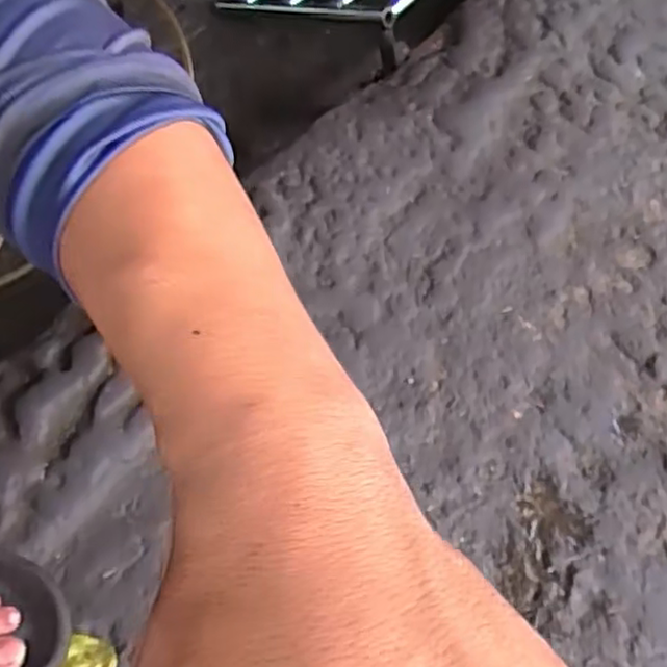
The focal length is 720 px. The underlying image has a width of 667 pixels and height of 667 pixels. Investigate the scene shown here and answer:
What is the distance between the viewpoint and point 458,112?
2.948 ft

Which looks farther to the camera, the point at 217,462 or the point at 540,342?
the point at 540,342

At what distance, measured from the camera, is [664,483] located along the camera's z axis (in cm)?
64.7

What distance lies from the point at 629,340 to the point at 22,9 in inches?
25.94

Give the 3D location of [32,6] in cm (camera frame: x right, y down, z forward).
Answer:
(-9.4, -10.5, 24.6)

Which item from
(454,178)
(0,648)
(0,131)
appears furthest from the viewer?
(454,178)

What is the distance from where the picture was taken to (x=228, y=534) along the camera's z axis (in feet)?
0.523

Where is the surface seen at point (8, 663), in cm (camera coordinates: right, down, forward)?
(-22.3, 23.1, 53.7)

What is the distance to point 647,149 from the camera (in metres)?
0.895

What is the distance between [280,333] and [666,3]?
1.143 m

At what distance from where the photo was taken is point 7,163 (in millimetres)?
238

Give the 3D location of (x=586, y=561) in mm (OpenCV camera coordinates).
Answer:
(224, 201, 610)

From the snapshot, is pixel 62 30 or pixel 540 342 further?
pixel 540 342

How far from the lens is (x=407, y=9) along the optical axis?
3.598 ft

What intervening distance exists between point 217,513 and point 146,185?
10.4 centimetres

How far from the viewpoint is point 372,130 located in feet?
2.847

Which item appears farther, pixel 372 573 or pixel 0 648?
pixel 0 648

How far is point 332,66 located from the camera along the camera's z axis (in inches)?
48.42

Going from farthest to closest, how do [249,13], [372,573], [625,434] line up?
[249,13], [625,434], [372,573]

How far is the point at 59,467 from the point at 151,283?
485 millimetres

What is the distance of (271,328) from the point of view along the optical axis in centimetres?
19.5

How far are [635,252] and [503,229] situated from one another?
0.161 meters

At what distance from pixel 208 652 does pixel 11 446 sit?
1.821ft
